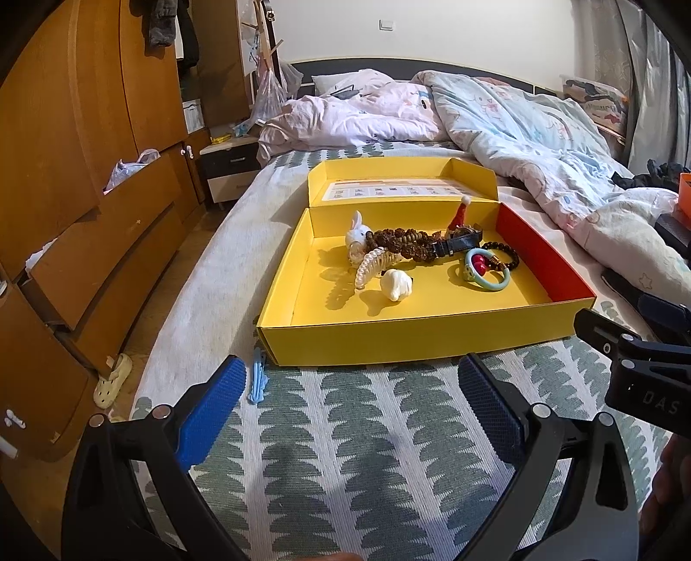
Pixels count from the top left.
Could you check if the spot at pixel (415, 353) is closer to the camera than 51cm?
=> yes
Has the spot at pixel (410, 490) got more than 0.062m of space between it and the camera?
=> yes
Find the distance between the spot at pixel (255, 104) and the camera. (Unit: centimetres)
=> 110.3cm
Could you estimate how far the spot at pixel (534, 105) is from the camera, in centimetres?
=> 92.7cm
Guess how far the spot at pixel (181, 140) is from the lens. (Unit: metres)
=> 1.149m
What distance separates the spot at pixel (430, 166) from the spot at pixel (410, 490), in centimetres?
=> 64.5cm
